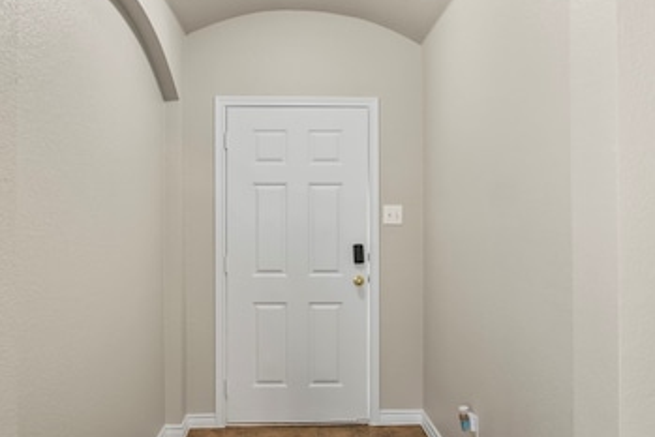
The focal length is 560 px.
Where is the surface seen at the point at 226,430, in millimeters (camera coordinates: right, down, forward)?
(-570, 1189, 3228)

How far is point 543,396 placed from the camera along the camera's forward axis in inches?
68.6

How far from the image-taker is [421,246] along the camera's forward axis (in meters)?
3.30

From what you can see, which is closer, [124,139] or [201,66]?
[124,139]

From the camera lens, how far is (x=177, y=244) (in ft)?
10.3

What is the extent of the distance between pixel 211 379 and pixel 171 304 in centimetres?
51

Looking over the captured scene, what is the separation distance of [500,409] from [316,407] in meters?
1.44

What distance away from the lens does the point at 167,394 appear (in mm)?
3109

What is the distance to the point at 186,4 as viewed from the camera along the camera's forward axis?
2802 mm

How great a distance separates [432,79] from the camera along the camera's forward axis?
3.05 metres

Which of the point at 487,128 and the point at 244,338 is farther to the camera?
the point at 244,338

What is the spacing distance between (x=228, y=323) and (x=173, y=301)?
1.13ft

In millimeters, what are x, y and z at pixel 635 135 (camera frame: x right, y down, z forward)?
(659, -178, 1190)

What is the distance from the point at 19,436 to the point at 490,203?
1716mm

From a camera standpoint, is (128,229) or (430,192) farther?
(430,192)

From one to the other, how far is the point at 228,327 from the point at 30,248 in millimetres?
1862

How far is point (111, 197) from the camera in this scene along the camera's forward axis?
2.18 m

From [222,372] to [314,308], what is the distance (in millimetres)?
636

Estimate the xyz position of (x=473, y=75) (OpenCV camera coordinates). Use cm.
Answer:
(62, -61, 235)

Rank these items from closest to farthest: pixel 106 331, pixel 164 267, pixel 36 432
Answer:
pixel 36 432
pixel 106 331
pixel 164 267

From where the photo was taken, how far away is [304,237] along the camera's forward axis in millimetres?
3258

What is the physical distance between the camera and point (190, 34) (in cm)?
315

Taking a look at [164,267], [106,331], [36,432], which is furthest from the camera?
[164,267]
